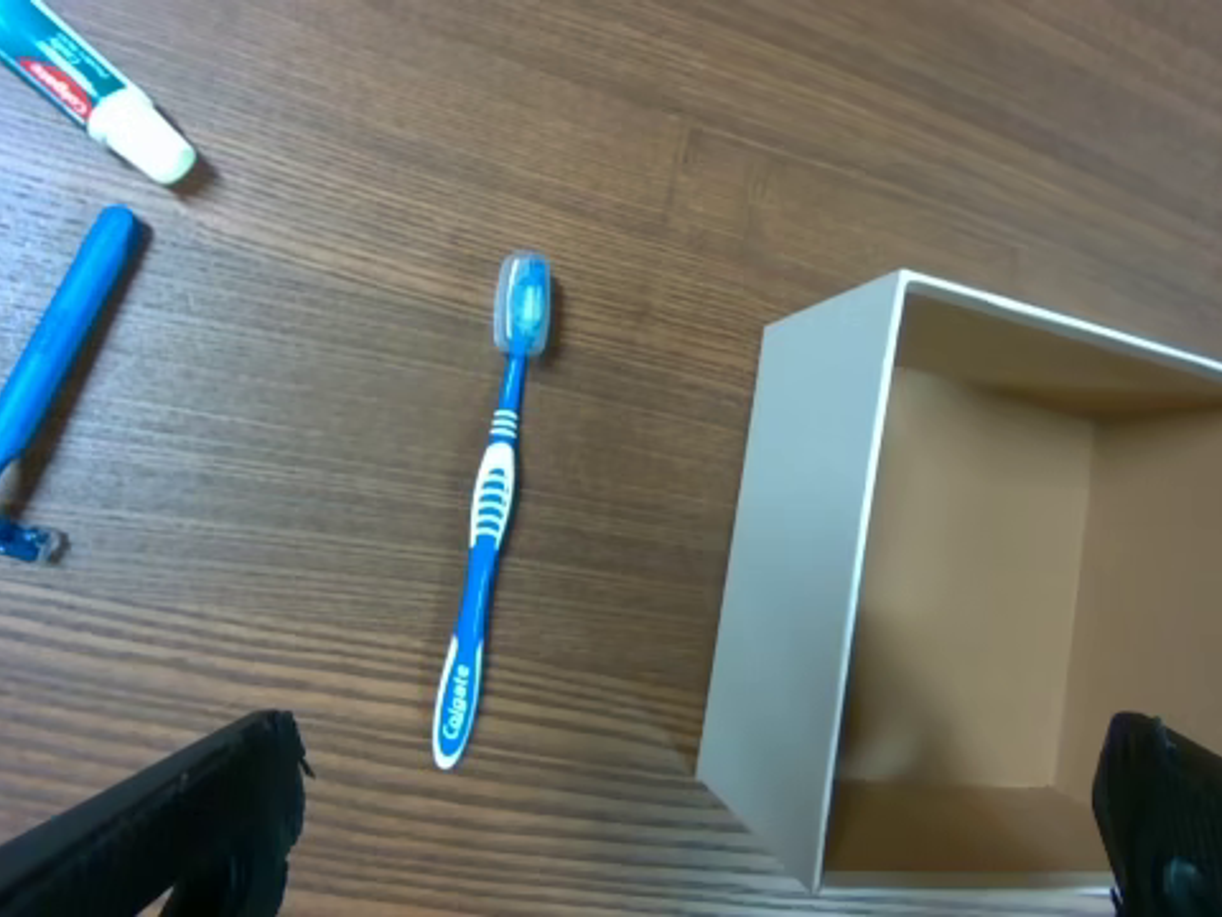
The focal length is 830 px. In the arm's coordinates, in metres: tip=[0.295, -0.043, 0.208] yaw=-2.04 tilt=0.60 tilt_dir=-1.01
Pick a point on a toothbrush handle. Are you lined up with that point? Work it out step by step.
Toothbrush handle: at (495, 480)
Where the gripper would land if it went straight down: (499, 578)
Offset right in the picture ≈ -0.003 m
Offset up in the picture ≈ 0.035 m
Picture right, in the arm's axes = (cos(yaw), sin(yaw)) = (cos(-2.04), sin(-2.04)) = (-0.452, -0.892)
Picture up, in the arm's axes = (-sin(yaw), cos(yaw)) = (0.892, -0.452)
Move = offset right · picture right + offset up · picture up = -0.003 · (-0.452, -0.892) + 0.035 · (0.892, -0.452) = (0.033, -0.013) m
New position = tip + move = (0.295, -0.043) + (0.033, -0.013) = (0.328, -0.056) m
Length of the move = √(0.033² + (-0.013)²) = 0.035 m
Lined up (within 0.02 m)? 0.035 ≥ 0.02, so no
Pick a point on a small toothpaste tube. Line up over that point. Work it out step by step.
Small toothpaste tube: at (87, 100)
Where the gripper would land if it went straight down: (499, 578)
Offset right in the picture ≈ -0.128 m
Offset up in the picture ≈ 0.149 m
Picture right, in the arm's axes = (cos(yaw), sin(yaw)) = (cos(-2.04), sin(-2.04)) = (-0.452, -0.892)
Picture up, in the arm's axes = (-sin(yaw), cos(yaw)) = (0.892, -0.452)
Move = offset right · picture right + offset up · picture up = -0.128 · (-0.452, -0.892) + 0.149 · (0.892, -0.452) = (0.191, 0.047) m
New position = tip + move = (0.295, -0.043) + (0.191, 0.047) = (0.486, 0.004) m
Length of the move = √(0.191² + 0.047²) = 0.197 m
Already lined up (within 0.02 m)? 0.197 ≥ 0.02, so no
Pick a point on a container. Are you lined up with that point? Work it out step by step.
Container: at (1022, 497)
Where the gripper would land if it went straight down: (499, 578)
Offset right in the picture ≈ 0.237 m
Offset up in the picture ≈ 0.032 m
Picture right, in the arm's axes = (cos(yaw), sin(yaw)) = (cos(-2.04), sin(-2.04)) = (-0.452, -0.892)
Picture up, in the arm's axes = (-sin(yaw), cos(yaw)) = (0.892, -0.452)
Move = offset right · picture right + offset up · picture up = 0.237 · (-0.452, -0.892) + 0.032 · (0.892, -0.452) = (-0.079, -0.226) m
New position = tip + move = (0.295, -0.043) + (-0.079, -0.226) = (0.216, -0.269) m
Length of the move = √((-0.079)² + (-0.226)²) = 0.239 m
Lined up (within 0.02 m)? 0.239 ≥ 0.02, so no
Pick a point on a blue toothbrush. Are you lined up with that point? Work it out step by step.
Blue toothbrush: at (525, 276)
Where the gripper would land if it went straight down: (499, 578)
Offset right in the picture ≈ 0.004 m
Offset up in the picture ≈ 0.106 m
Picture right, in the arm's axes = (cos(yaw), sin(yaw)) = (cos(-2.04), sin(-2.04)) = (-0.452, -0.892)
Picture up, in the arm's axes = (-sin(yaw), cos(yaw)) = (0.892, -0.452)
Move = offset right · picture right + offset up · picture up = 0.004 · (-0.452, -0.892) + 0.106 · (0.892, -0.452) = (0.093, -0.051) m
New position = tip + move = (0.295, -0.043) + (0.093, -0.051) = (0.388, -0.094) m
Length of the move = √(0.093² + (-0.051)²) = 0.106 m
Lined up (within 0.02 m)? 0.106 ≥ 0.02, so no
